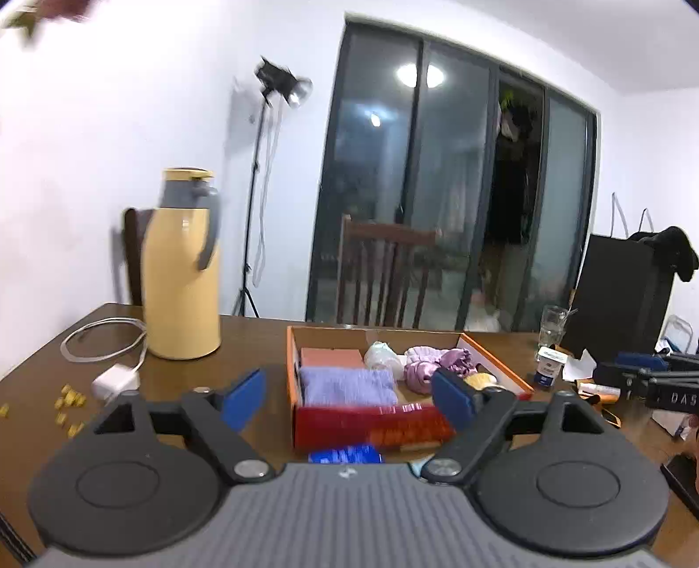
Is distance camera to the orange cardboard box at [292, 364] smaller than 90 centimeters? True or false? Answer: True
Camera-to-salmon block range? Answer: By my estimate, the salmon block is 52.2 centimeters from the camera.
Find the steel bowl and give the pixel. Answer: No steel bowl in view, so I can't say.
At what distance from the camera does point [232, 376] appear? Answer: From the viewpoint of this photo, point [232, 376] is 47.6 centimeters away.
Camera-wise, point [358, 10] or the folded lilac cloth at [349, 386], which is closer? Answer: Measured from the camera, the closer of point [358, 10] and the folded lilac cloth at [349, 386] is the folded lilac cloth at [349, 386].
Who's farther from the camera here, point [357, 389] or point [498, 94]? Answer: Comparing point [498, 94] and point [357, 389], the more distant object is point [498, 94].
